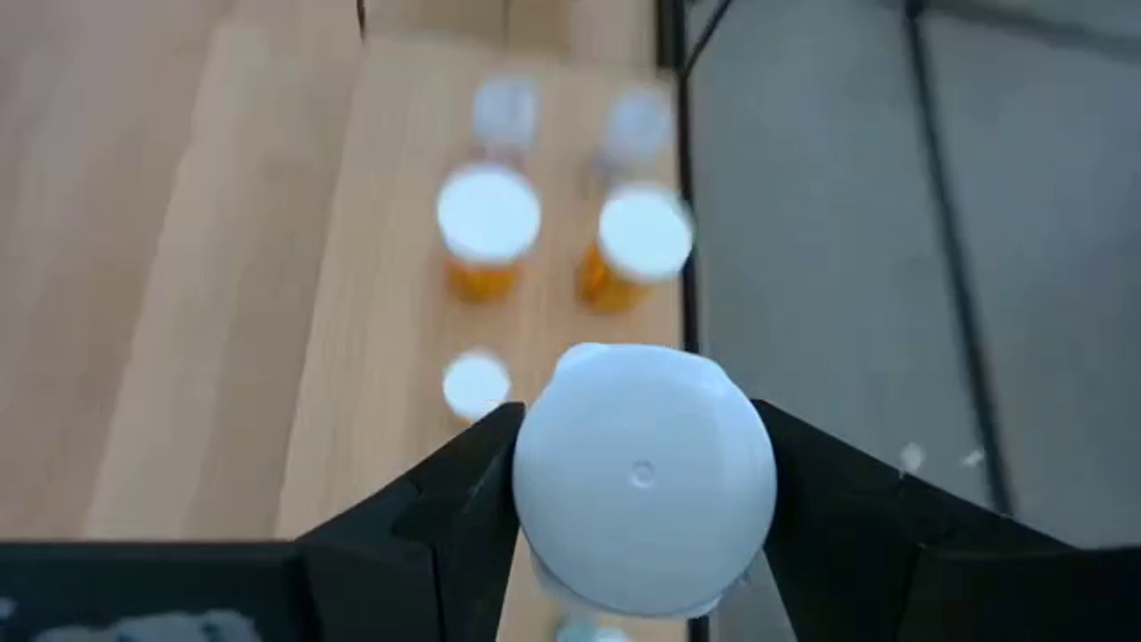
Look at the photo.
* **the white cap seen at (489, 202) width, estimated:** 4.4 cm
* **depth of the white cap seen at (489, 202):** 25.3 cm
